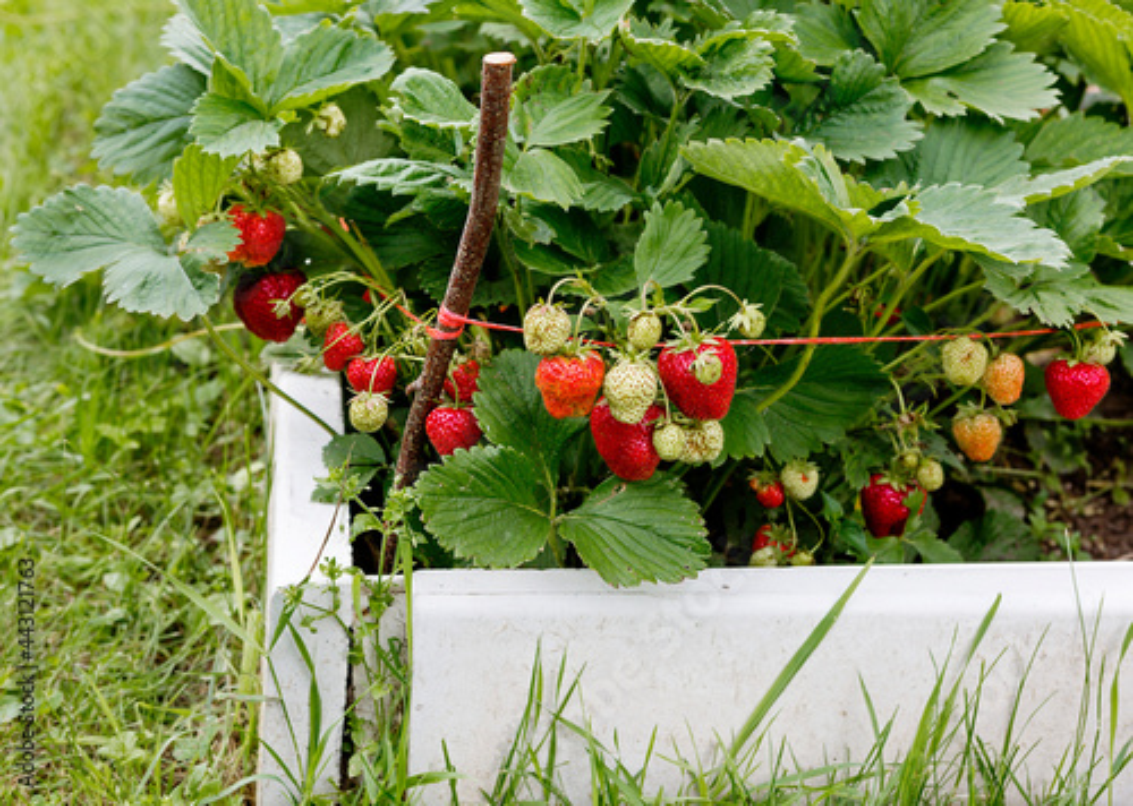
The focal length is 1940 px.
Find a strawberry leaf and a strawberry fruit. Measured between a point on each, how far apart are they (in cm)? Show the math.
Strawberry leaf: pixel (121, 252), depth ≈ 91.9 cm
Strawberry fruit: pixel (689, 383), depth ≈ 85.5 cm
Gap across the image ≈ 27.2 cm
Depth gap = 91.9 - 85.5 = 6.4 cm
Distance = sqrt(gap across the image^2 + depth gap^2) = sqrt(27.2^2 + 6.4^2) = 27.9 cm
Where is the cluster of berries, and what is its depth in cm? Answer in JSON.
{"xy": [635, 390], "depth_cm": 83.1}
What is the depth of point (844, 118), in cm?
96.5
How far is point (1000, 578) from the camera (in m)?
0.955
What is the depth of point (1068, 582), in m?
0.953
